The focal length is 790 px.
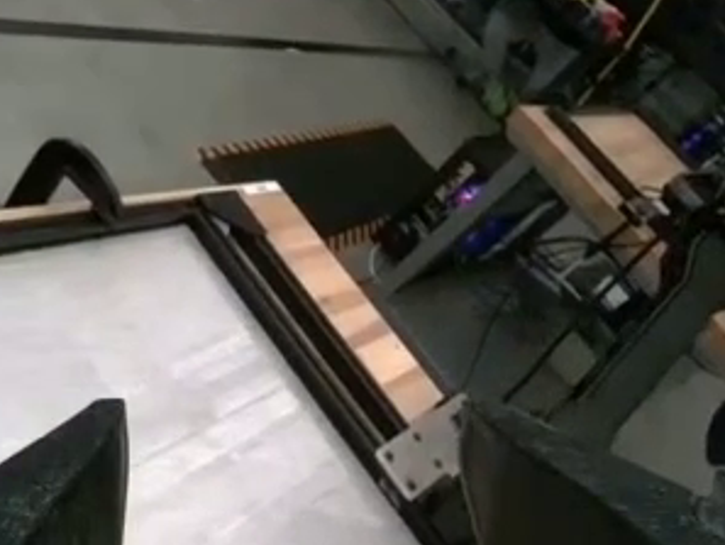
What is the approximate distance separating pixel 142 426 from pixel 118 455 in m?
0.51

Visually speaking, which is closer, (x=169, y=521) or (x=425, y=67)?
(x=169, y=521)

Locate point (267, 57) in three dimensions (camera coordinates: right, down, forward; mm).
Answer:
(-419, -921, 3399)

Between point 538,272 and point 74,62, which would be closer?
point 74,62

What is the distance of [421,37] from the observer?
204.08 inches

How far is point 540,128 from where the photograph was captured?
194.9 centimetres

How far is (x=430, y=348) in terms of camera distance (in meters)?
2.22

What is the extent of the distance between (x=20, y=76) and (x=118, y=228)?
169.0cm

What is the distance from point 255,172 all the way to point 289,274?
1.88 m

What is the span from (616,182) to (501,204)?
0.904 ft

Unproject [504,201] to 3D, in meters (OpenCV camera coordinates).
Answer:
(0.345, -0.178, 2.102)

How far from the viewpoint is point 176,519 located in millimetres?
536

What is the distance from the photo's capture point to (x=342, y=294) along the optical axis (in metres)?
0.86

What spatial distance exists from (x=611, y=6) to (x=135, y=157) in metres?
2.93

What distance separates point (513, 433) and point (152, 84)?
8.775 feet

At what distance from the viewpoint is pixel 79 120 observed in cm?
217.3

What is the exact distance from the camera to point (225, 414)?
63.7 centimetres

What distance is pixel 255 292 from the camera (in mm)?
759

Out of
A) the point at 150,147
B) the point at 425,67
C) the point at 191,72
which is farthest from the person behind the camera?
the point at 425,67

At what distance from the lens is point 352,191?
3.02 meters

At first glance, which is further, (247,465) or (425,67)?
(425,67)

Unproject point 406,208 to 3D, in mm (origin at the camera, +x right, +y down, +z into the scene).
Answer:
(137, -218, 2816)

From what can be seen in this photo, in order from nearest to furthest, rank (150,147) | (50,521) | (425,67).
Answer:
(50,521)
(150,147)
(425,67)
